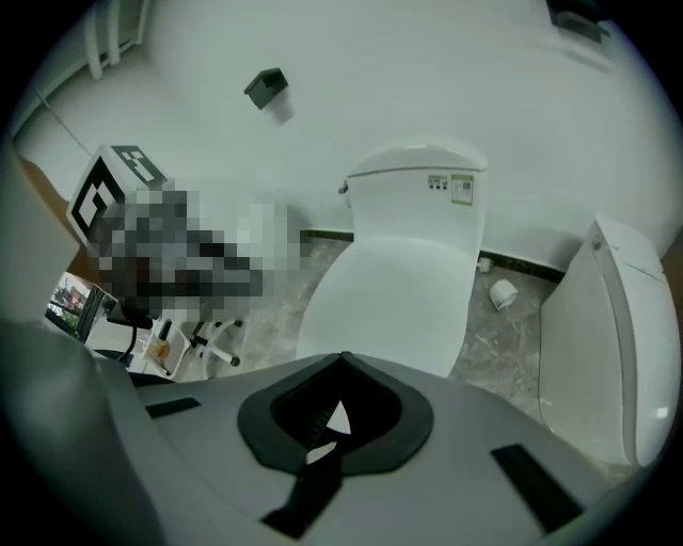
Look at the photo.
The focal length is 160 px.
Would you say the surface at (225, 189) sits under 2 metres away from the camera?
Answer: Yep.
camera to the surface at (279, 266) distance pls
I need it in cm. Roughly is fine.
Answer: It's 107 centimetres away.
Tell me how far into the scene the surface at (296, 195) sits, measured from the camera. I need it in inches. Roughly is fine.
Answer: I'd estimate 42 inches.
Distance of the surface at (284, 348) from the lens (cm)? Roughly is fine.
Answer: About 86 centimetres.
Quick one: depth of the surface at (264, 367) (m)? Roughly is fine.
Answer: 0.82 metres, roughly.
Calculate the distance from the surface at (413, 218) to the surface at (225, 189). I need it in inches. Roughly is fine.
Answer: Just about 65 inches.
